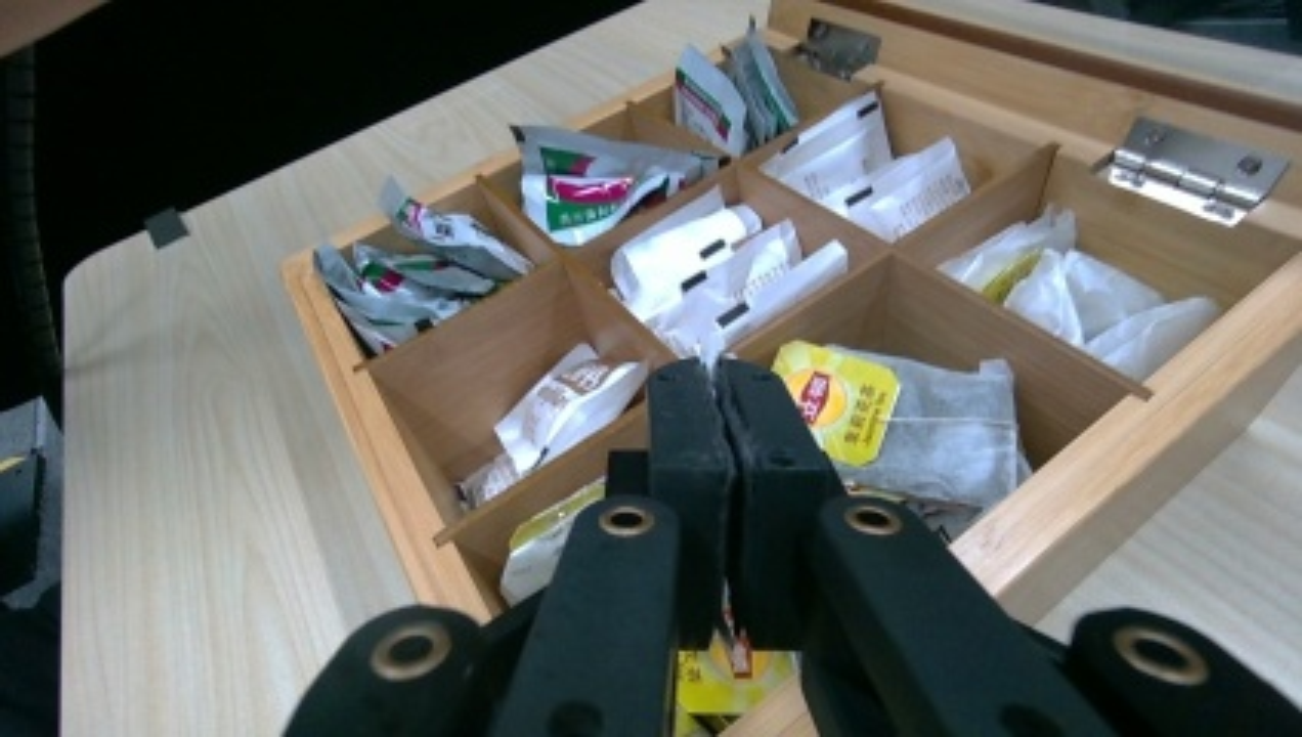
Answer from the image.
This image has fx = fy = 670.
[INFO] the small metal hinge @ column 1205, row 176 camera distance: 184 mm
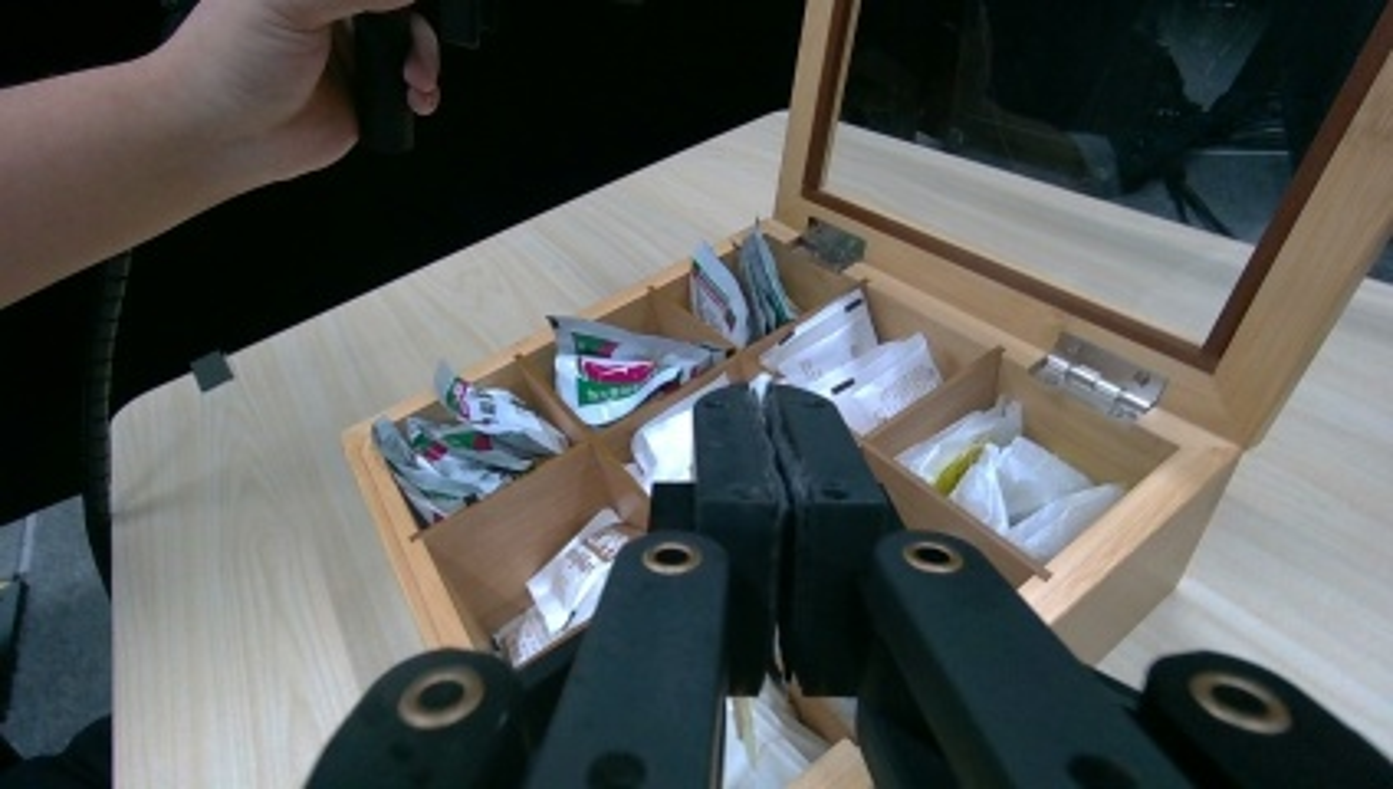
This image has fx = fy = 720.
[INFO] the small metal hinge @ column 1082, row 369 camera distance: 250 mm
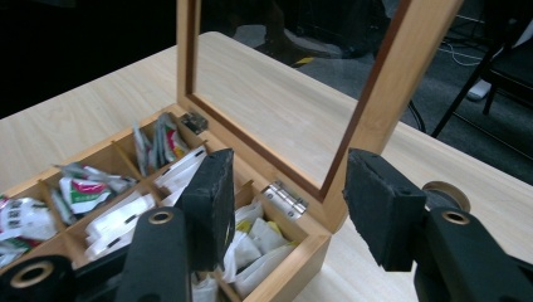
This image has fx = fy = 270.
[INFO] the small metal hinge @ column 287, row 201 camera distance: 226 mm
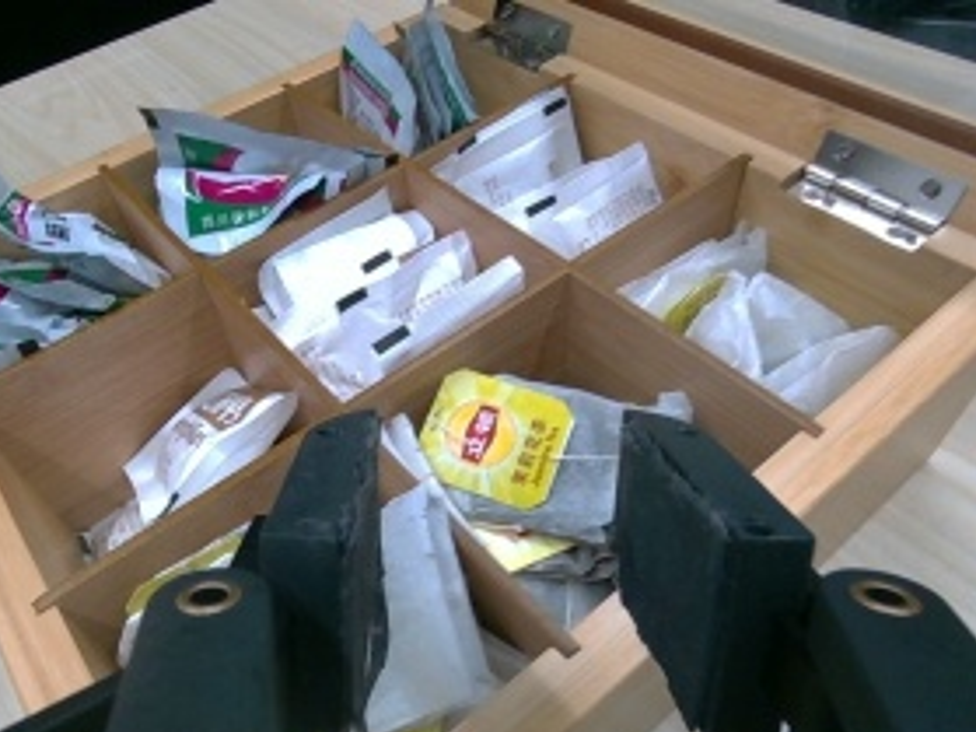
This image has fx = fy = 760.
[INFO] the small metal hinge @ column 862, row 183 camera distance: 203 mm
